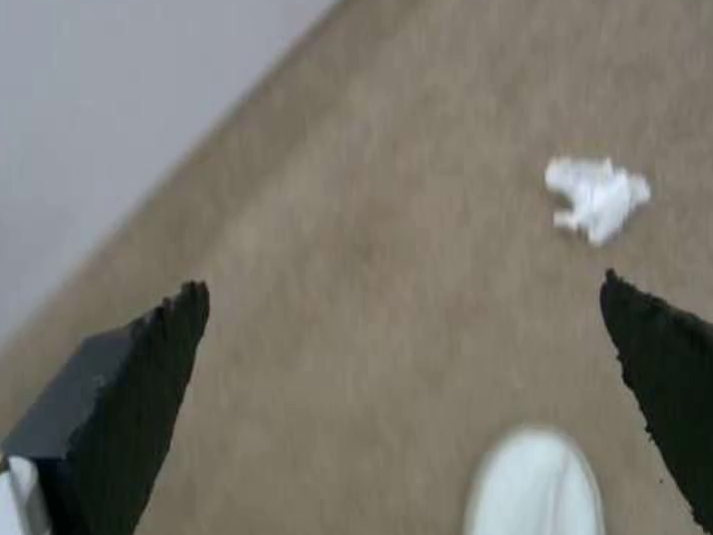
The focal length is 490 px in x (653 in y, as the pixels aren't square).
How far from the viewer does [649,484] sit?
397mm

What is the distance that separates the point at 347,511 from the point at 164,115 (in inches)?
20.05

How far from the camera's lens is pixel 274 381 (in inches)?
20.13

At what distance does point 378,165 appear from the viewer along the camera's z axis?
2.163ft

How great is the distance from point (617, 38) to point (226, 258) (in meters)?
0.608

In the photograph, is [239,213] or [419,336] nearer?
[419,336]

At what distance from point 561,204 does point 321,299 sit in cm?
29.6

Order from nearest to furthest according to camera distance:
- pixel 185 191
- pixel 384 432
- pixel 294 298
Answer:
pixel 384 432 < pixel 294 298 < pixel 185 191

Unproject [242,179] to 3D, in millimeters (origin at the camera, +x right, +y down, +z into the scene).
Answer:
(-157, -91, 683)

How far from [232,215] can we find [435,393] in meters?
0.331

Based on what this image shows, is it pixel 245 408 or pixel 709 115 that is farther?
pixel 709 115

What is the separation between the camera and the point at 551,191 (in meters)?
0.584

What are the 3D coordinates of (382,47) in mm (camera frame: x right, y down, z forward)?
(43, -267, 800)

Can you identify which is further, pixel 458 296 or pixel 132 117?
pixel 132 117

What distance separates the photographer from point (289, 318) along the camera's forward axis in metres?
0.551

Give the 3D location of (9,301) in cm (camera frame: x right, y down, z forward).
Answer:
(-43.7, 3.3, 61.9)

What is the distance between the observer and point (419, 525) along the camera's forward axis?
412 millimetres

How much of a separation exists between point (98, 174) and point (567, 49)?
2.226ft

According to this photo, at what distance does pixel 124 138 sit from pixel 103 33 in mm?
103

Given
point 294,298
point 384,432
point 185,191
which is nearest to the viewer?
point 384,432

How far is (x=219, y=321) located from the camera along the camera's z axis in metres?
0.563

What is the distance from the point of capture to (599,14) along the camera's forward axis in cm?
75.2

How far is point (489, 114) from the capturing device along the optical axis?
67.5cm
